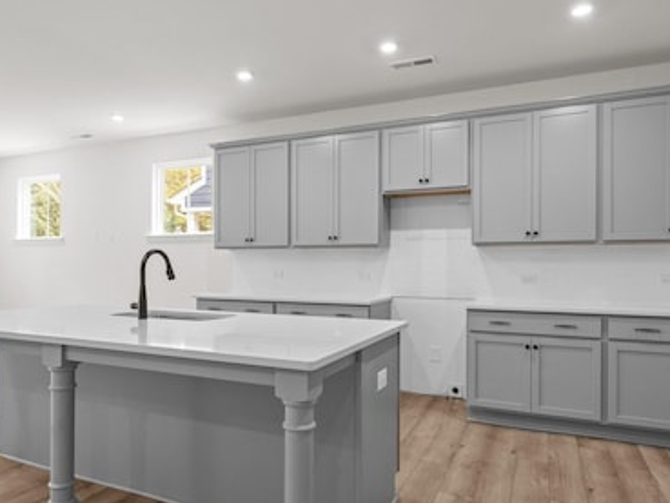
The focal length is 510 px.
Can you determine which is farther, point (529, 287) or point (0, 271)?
point (0, 271)

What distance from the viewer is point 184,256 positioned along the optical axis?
19.3 feet

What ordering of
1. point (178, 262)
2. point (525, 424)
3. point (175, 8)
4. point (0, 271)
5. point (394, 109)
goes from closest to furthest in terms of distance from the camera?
point (175, 8) < point (525, 424) < point (394, 109) < point (178, 262) < point (0, 271)

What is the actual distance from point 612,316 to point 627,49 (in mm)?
1892

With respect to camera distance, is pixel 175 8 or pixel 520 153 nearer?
pixel 175 8

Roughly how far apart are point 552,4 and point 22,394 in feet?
12.7

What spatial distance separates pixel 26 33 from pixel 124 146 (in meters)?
3.00

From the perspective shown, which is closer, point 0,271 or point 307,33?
point 307,33

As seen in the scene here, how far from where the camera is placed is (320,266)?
17.0 feet

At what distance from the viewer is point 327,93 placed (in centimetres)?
468

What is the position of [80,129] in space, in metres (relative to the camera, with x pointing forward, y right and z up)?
(5.82, -2.94, 1.39)

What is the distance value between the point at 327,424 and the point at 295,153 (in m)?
3.30

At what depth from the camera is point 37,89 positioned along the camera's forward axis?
4459 mm

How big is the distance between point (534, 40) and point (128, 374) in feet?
11.0

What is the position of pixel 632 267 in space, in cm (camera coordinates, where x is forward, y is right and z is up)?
(407, 229, -13)

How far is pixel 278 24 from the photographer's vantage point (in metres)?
3.32

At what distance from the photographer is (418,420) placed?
3.95 meters

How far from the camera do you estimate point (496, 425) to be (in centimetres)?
388

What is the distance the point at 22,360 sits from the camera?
9.40ft

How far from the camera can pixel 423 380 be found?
4.71 metres

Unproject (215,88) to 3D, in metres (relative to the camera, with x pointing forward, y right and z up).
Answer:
(4.48, -1.06, 1.42)

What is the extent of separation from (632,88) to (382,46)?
78.3 inches

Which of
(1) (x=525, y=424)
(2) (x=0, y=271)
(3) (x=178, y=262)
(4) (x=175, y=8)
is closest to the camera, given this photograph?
(4) (x=175, y=8)
